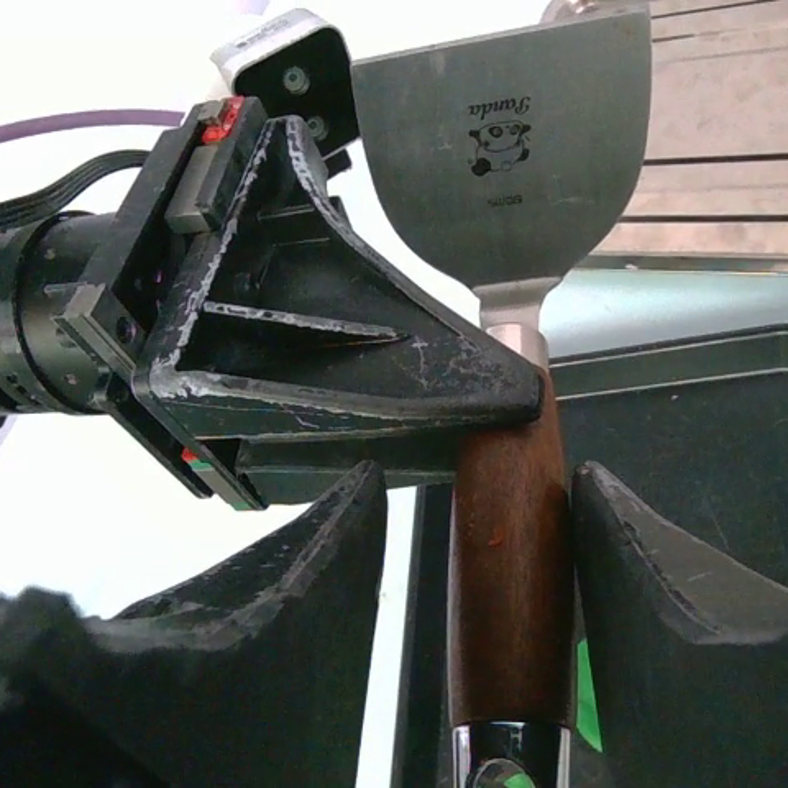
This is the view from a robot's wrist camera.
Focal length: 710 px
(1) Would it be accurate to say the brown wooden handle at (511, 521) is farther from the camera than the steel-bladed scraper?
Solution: no
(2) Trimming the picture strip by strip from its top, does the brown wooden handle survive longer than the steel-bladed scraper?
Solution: yes
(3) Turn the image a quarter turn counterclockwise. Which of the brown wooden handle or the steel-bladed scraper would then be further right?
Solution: the brown wooden handle
